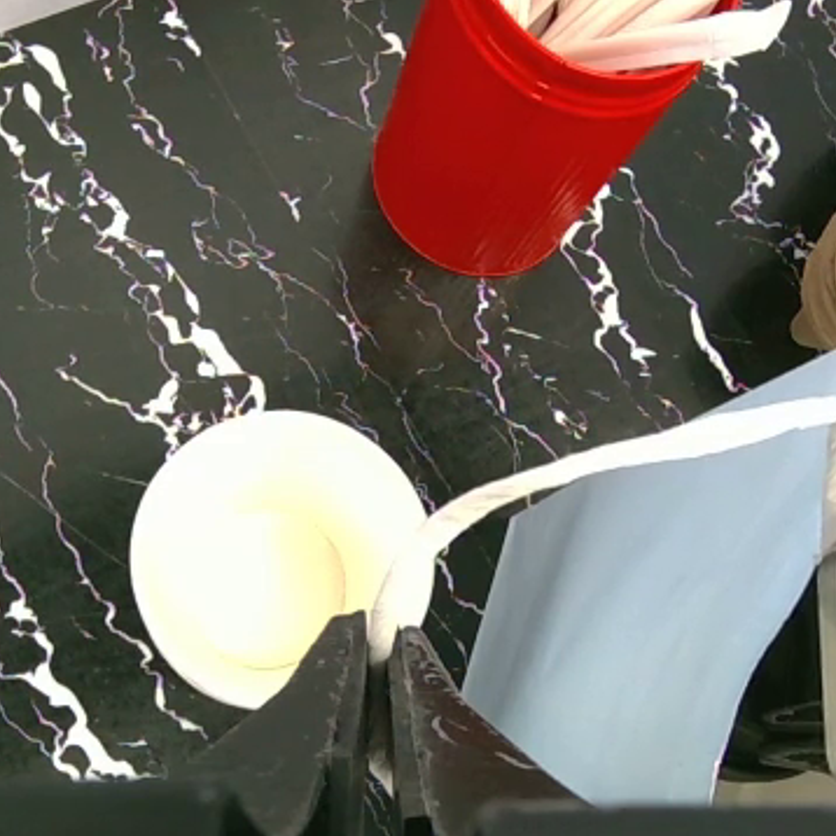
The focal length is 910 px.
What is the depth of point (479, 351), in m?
0.442
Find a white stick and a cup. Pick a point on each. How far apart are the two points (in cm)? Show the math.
White stick: at (732, 33), depth: about 27.2 cm
Cup: at (503, 138), depth: about 34.4 cm
Offset across the image: about 6.1 cm
Depth offset = 34.4 - 27.2 = 7.2 cm
Distance = sqrt(offset across the image^2 + depth offset^2) = sqrt(6.1^2 + 7.2^2) = 9.4 cm
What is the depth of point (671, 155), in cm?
48.4
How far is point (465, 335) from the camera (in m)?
0.442
